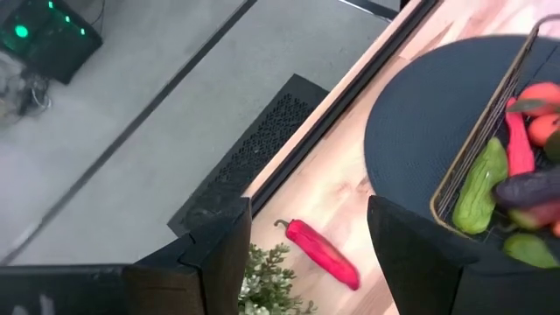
Prompt: How wide is the red pepper at (318, 248), so I know how far to open the claw?
Response: 3.1 cm

Prompt: Need to know how long the red pepper at (318, 248) is before moving on.
Response: 12.8 cm

Prompt: closer to camera: the leafy plant at (265, 298) or the red pepper at (318, 248)?
Response: the leafy plant

